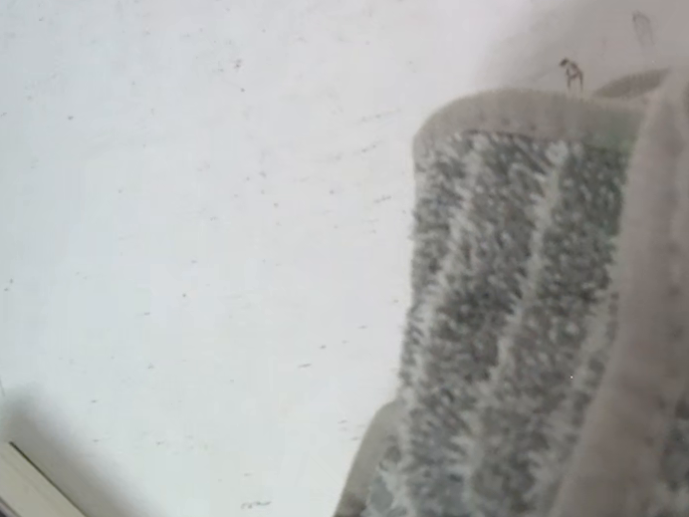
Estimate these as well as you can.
distance camera the surface at x=48, y=126
[cm] Digits only. 24.1
So how far is the surface at x=18, y=493 from the surface at x=381, y=343? [cm] Digits only. 10.8
Depth reading at the surface at x=197, y=510? [cm] Digits only. 19.0
Work out how far the surface at x=317, y=66 is from the camera's viewpoint. [cm] Digits only. 18.9
Of the surface at x=18, y=493 and the surface at x=371, y=315, which sits deeper in the scene? surface at x=18, y=493
The surface at x=371, y=315 to the surface at x=197, y=510, how far? [cm] Digits only. 7.0
